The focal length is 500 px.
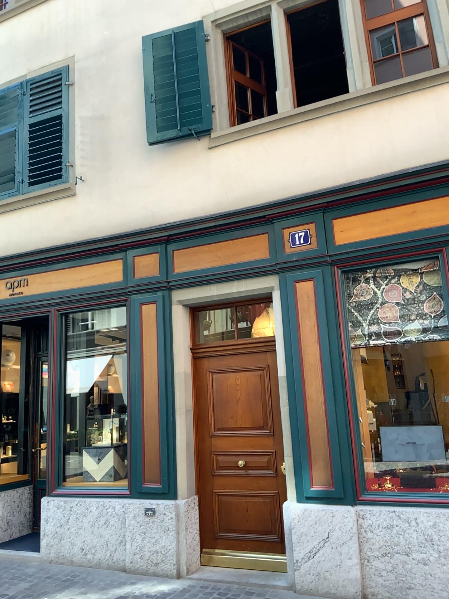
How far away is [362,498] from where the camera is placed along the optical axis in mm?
4203

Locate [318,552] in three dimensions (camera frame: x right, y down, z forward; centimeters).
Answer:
(78, 215, 423)

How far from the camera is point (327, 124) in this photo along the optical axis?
4.86 metres

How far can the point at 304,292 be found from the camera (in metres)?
4.69

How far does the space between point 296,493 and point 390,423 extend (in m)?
1.08

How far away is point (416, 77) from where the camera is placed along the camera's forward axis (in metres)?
4.55

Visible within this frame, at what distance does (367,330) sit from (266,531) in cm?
217

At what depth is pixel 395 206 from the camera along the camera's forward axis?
14.6 ft

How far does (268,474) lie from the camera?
489 cm

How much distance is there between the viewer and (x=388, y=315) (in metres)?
4.53

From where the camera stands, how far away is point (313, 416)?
14.7 ft

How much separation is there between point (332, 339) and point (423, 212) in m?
1.36

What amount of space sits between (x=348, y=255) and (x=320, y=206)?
0.54 m

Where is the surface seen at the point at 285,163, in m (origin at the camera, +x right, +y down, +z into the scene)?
(0.60, -1.33, 4.98)

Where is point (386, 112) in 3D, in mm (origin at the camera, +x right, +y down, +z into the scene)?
(1489, -1721, 4641)

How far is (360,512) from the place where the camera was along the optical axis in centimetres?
417
